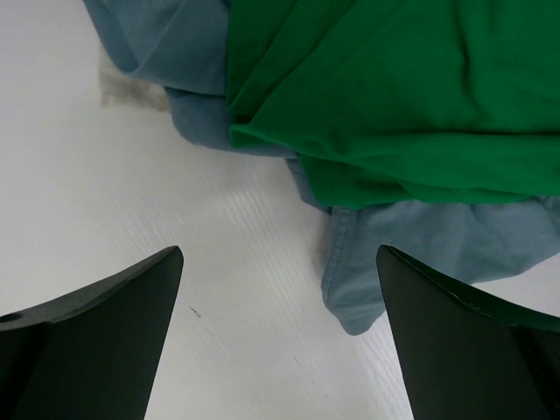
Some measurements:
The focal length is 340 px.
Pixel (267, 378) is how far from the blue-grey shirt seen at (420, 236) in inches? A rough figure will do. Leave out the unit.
8

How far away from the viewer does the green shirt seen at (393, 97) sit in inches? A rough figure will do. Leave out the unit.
7

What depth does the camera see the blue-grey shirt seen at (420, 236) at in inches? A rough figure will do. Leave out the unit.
9

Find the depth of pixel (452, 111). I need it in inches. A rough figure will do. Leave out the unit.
7

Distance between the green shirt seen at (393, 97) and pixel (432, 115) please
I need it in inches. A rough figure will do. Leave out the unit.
1

